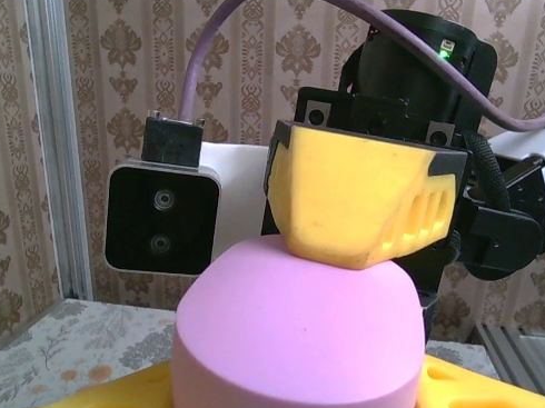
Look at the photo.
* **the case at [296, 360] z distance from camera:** 5.8 cm
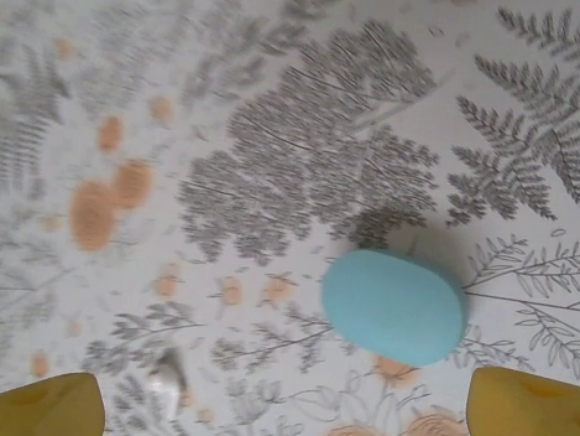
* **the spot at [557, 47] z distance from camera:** 18.7 cm
